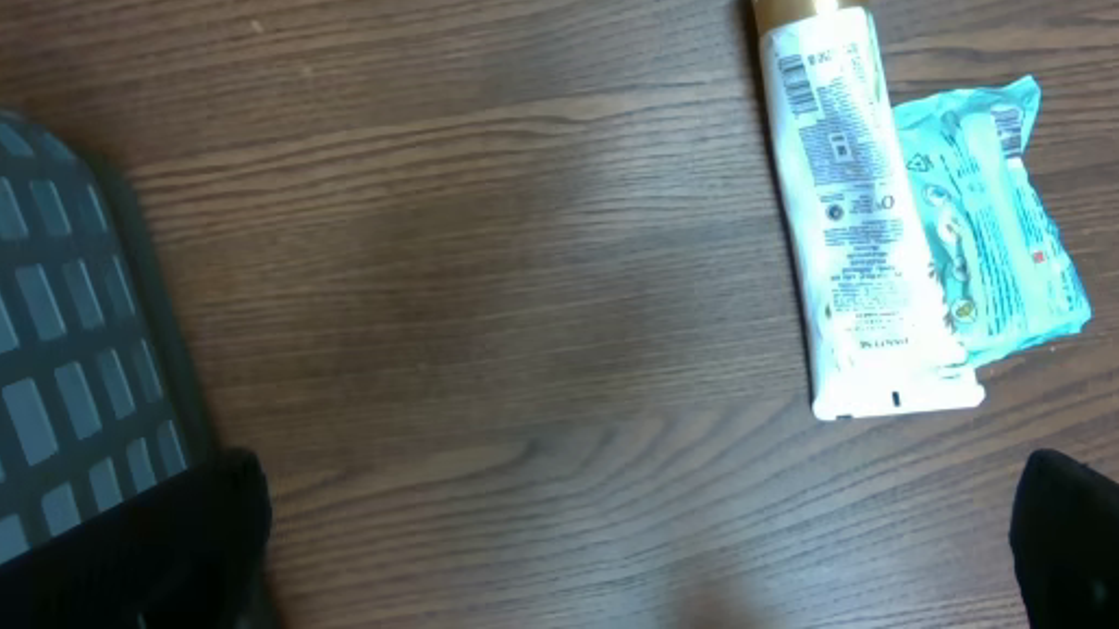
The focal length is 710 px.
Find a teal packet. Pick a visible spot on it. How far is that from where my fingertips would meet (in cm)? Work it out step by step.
Where the fingertips would meet: pixel (621, 489), depth ≈ 9.5 cm
Teal packet: pixel (1004, 268), depth ≈ 31.8 cm
Ahead = object depth − fingertip depth = 31.8 − 9.5 = 22.3 cm
Right of the fingertips ≈ 17.1 cm
Down from the fingertips ≈ -2.0 cm
Straight-line distance = √(ahead² + right² + down²) = √(22.3² + 17.1² + (-2.0)²) = 28.2 cm
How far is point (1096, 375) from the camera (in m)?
0.355
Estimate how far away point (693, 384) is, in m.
0.350
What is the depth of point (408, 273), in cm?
34.2
